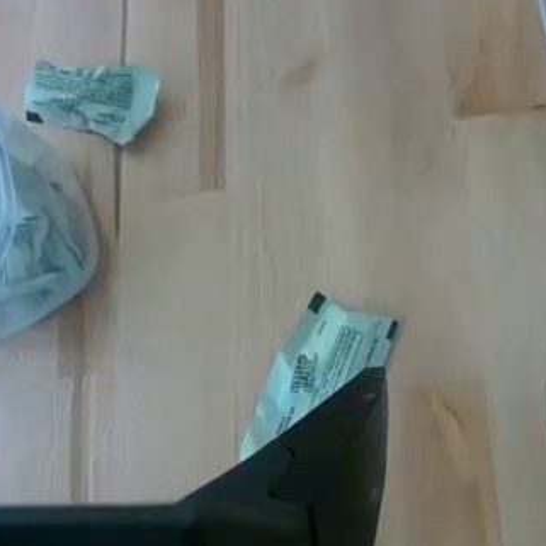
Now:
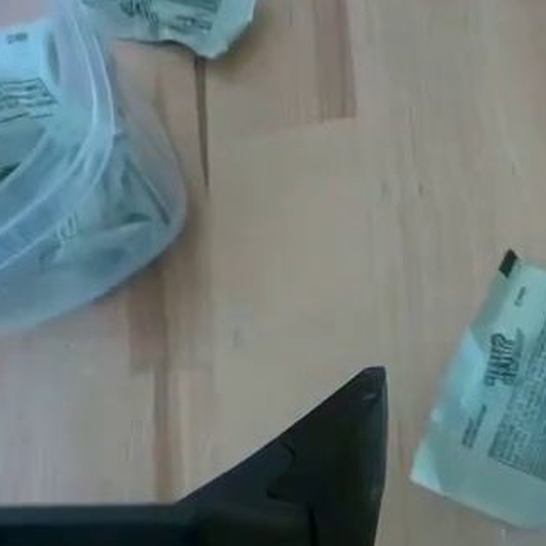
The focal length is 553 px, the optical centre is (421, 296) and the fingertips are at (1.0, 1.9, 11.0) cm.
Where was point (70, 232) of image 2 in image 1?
[1, 282]
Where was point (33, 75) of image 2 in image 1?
out of view
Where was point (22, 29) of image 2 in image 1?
out of view
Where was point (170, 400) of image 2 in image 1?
[84, 397]
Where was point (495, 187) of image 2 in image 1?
[317, 245]
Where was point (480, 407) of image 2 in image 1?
[289, 407]
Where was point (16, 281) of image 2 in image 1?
out of view
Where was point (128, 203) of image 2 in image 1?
[51, 256]
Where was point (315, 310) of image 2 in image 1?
[185, 334]
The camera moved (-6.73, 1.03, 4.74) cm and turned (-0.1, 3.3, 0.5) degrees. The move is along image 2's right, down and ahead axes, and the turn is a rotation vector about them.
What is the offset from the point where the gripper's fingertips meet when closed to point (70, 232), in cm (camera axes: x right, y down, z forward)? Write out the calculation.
Same point in image 1: (1, 282)
Lens distortion: small
With the camera's turn undone = (1, 282) rotated by (0.1, -3.3, -0.5) degrees = (-52, 284)
Disparity in x = -52 − 70 = -122 px
Pixels from centre = -52 − 421 = -473 px
Depth = (focal length × move right − pixels from centre × move ahead) ÷ disparity = (553 × (-6.73) − (-473) × 4.74) ÷ (-122) = (-3721.69 − (-2242.02)) ÷ (-122) = -1479.67 ÷ (-122) = 12.1 cm
Right of the camera = (x − centre x) × depth ÷ focal length = (70 − 421) × 12.1 ÷ 553 = -7.7 cm
Down from the camera = (y − centre y) × depth ÷ focal length = (232 − 296) × 12.1 ÷ 553 = -1.4 cm
Offset = (right, down, depth) − fingertips = (-7.7, -1.4, 12.1) − (1.0, 1.9, 11.0) = (-8.7, -3.3, 1.1) cm
Would the fingertips close on that exact spot? no
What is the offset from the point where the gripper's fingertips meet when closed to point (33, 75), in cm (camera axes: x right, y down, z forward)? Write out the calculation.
Same point in image 1: out of view, so can't triangulate
Depth ≈ 10.8 cm
Right of the camera = (x − centre x) × depth ÷ focal length = (33 − 421) × 10.8 ÷ 553 = -7.6 cm
Down from the camera = (y − centre y) × depth ÷ focal length = (75 − 296) × 10.8 ÷ 553 = -4.3 cm
Offset = (right, down, depth) − fingertips = (-7.6, -4.3, 10.8) − (1.0, 1.9, 11.0) = (-8.6, -6.2, -0.2) cm
Would the fingertips close on that exact spot? no
